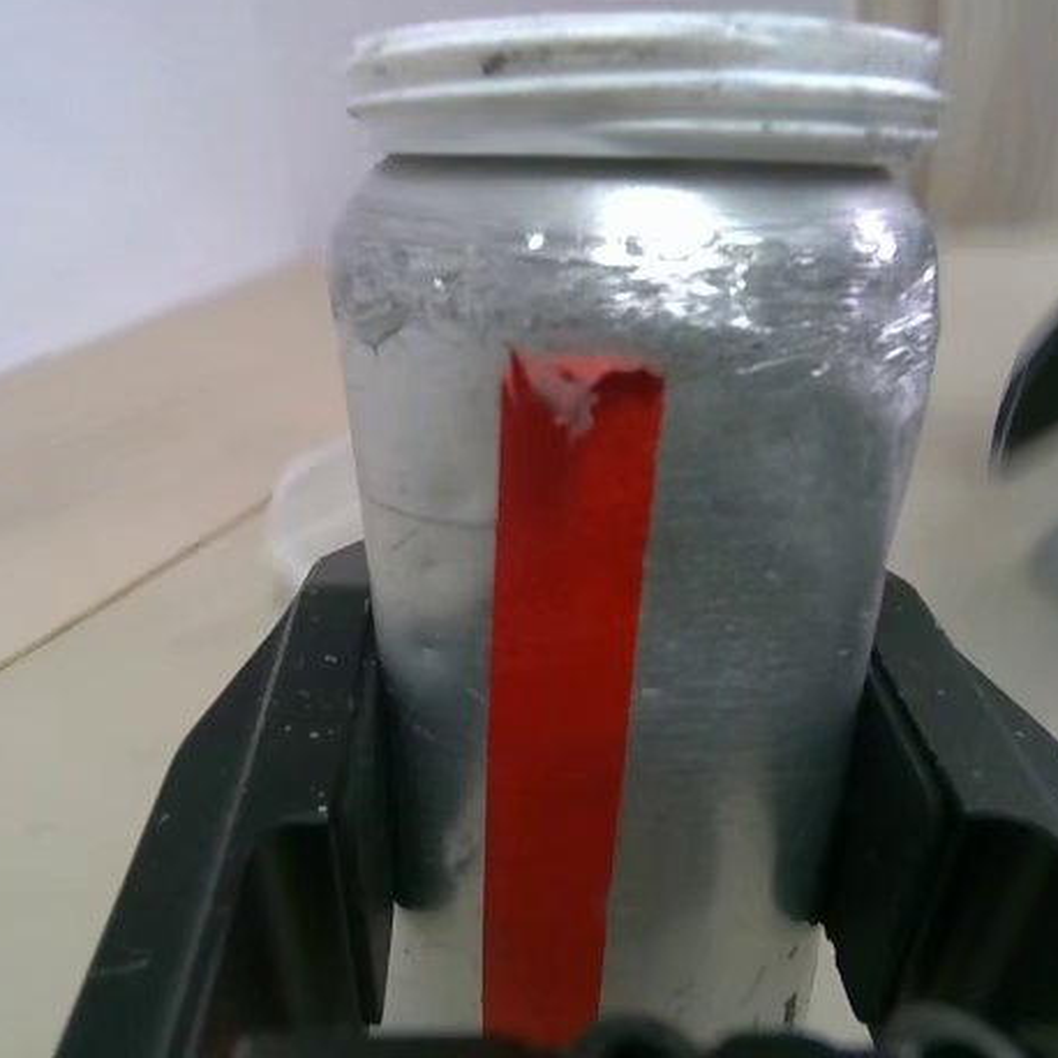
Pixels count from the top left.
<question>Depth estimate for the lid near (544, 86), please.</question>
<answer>5.4 centimeters</answer>
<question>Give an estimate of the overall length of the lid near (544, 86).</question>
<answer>3.8 centimeters</answer>
